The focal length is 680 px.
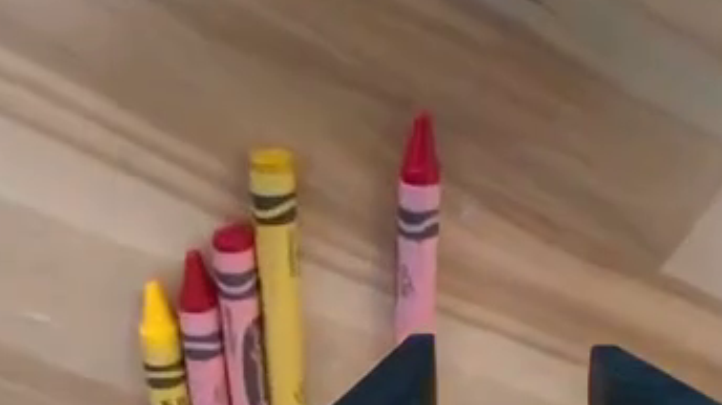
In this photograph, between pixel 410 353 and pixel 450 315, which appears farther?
pixel 450 315

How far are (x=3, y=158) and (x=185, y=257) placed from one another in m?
0.037

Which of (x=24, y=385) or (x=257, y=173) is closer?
(x=257, y=173)

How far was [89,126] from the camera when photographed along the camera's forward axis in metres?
0.138

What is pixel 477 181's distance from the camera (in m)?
0.143

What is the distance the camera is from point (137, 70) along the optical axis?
0.133 m

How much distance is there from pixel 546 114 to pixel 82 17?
0.285 feet

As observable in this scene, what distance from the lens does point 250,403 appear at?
0.158m

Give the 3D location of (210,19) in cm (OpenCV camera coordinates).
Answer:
(-2.6, -3.2, 12.9)

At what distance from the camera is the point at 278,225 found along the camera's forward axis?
5.51 inches

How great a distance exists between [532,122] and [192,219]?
0.236ft

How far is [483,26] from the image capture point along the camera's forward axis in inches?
5.10

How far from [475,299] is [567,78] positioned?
0.053 metres

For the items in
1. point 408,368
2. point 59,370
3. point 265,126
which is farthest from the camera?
point 59,370

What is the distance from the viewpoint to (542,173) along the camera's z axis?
0.465 ft

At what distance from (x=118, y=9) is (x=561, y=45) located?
0.265 ft

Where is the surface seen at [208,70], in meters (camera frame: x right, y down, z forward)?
(-0.027, -0.024, 0.133)

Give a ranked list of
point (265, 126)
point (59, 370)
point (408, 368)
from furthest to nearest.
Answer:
point (59, 370) → point (265, 126) → point (408, 368)

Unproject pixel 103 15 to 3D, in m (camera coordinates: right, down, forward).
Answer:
(-0.044, -0.032, 0.129)

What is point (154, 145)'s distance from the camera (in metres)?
0.139

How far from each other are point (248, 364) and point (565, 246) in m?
0.075

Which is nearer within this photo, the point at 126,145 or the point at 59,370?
the point at 126,145

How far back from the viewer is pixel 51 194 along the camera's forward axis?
0.143 meters
